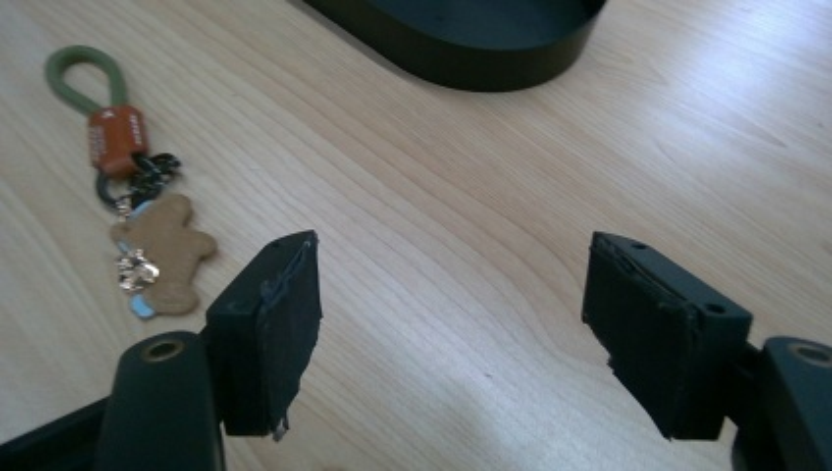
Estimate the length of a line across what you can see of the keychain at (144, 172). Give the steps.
Real span ≈ 3.9 cm
Edges: (96, 190), (179, 161)
Apparent span = √((179 − 96)² + (190 − 161)²) = 88 px
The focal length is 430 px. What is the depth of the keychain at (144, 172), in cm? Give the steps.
Distance from the camera = focal length × real span ÷ apparent span = 430 × 3.9 ÷ 88 = 19.1 cm
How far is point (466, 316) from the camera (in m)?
0.182
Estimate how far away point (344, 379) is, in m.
0.167
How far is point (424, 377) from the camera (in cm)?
16.9
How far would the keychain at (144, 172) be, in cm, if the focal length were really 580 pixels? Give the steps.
Distance from the camera = focal length × real span ÷ apparent span = 580 × 3.9 ÷ 88 = 25.7 cm
